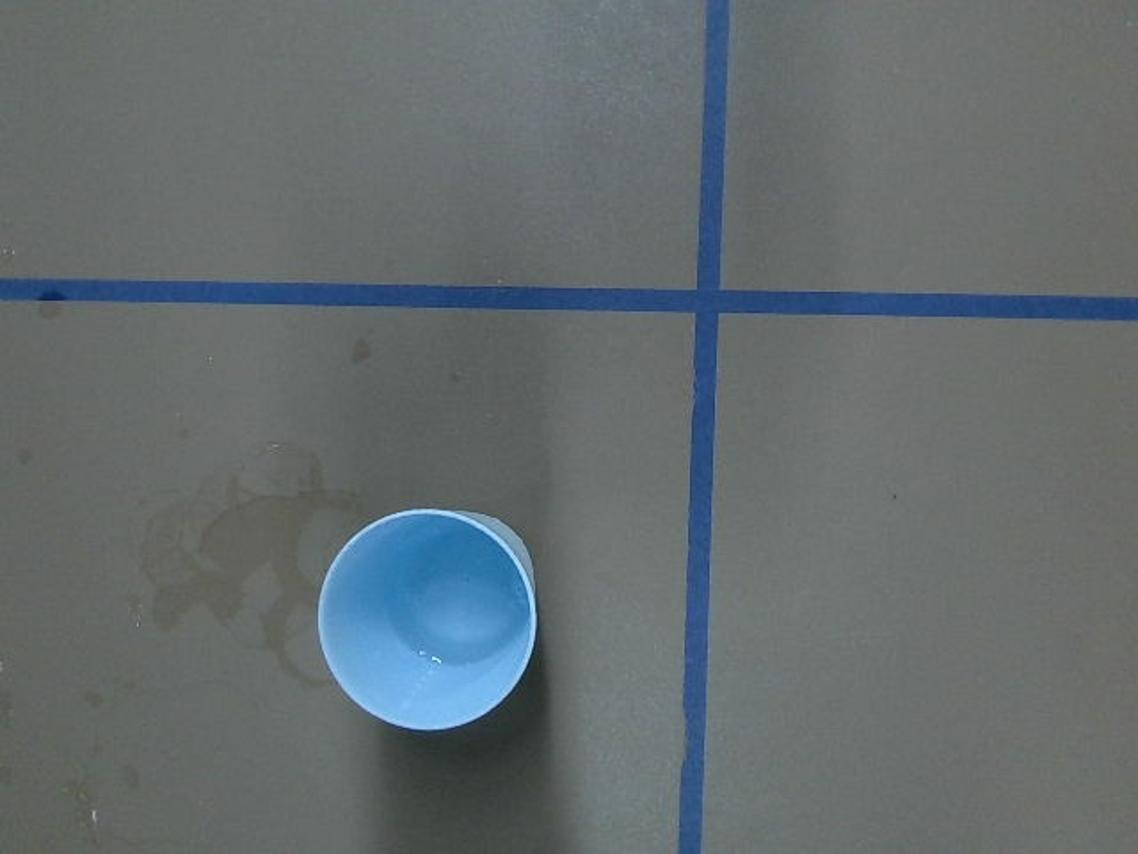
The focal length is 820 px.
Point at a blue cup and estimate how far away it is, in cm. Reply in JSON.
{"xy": [429, 609], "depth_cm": 36.2}
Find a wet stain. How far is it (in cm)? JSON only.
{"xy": [242, 550], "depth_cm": 37.8}
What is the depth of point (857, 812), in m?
0.359
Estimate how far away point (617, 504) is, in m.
0.366
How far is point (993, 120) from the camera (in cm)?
35.4
